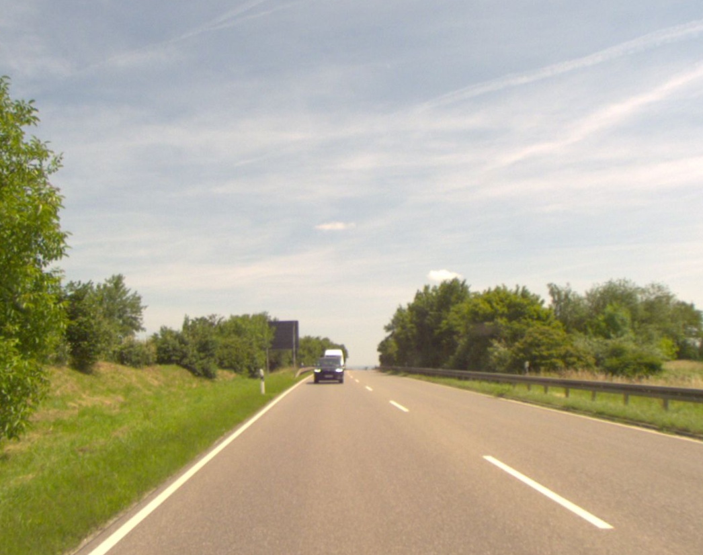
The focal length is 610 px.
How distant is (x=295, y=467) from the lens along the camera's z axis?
348 inches

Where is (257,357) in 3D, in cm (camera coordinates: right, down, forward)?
(-768, 663, 4928)

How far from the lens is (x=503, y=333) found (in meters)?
37.8

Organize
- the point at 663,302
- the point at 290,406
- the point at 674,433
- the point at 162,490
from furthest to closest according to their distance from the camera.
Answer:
the point at 663,302
the point at 290,406
the point at 674,433
the point at 162,490

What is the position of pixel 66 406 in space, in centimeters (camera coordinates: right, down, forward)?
(-783, 357, 1617)

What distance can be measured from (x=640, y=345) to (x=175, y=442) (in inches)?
1913

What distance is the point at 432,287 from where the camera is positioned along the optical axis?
206 ft

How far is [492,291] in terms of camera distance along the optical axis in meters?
42.4

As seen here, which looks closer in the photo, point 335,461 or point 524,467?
point 524,467

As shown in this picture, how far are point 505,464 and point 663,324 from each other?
62.6 meters

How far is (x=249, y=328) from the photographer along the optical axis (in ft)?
174

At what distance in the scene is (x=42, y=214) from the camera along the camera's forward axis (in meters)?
8.78

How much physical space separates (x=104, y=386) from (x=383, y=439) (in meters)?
13.0

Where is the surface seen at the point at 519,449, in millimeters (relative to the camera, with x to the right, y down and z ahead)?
(2884, 2978, 10336)

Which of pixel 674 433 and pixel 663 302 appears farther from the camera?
pixel 663 302

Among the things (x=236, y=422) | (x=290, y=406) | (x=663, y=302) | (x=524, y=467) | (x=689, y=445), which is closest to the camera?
(x=524, y=467)

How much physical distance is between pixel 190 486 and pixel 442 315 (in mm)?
49790

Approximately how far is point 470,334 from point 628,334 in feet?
47.4

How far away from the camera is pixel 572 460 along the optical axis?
9131mm

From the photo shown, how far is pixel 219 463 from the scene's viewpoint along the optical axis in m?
9.36

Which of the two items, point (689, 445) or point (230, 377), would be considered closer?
point (689, 445)

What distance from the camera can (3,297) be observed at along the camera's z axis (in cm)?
808

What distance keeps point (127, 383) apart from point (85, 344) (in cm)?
319
